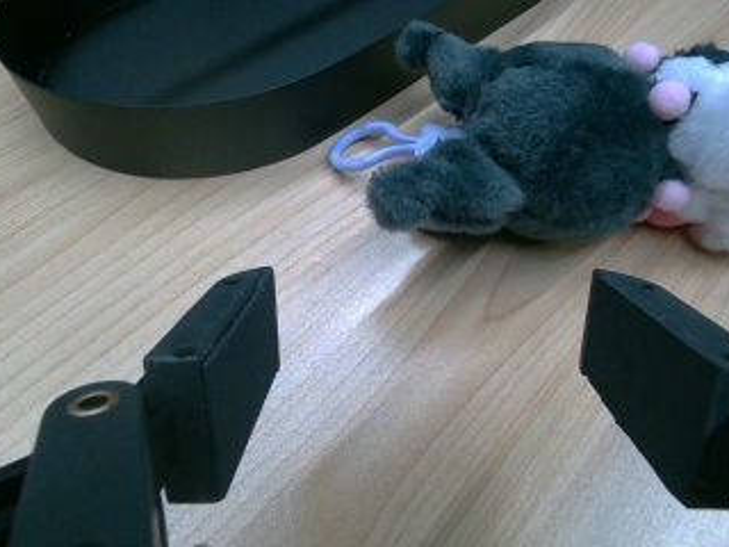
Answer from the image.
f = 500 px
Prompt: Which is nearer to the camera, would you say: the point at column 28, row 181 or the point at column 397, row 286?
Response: Looks like the point at column 397, row 286.

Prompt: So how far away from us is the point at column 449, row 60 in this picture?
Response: 0.168 metres, roughly.

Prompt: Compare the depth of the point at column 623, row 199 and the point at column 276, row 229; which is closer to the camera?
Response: The point at column 623, row 199, by the look of it.

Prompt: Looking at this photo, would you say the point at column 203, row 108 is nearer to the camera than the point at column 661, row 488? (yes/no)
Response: no

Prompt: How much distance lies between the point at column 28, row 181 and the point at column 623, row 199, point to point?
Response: Approximately 0.201 metres.

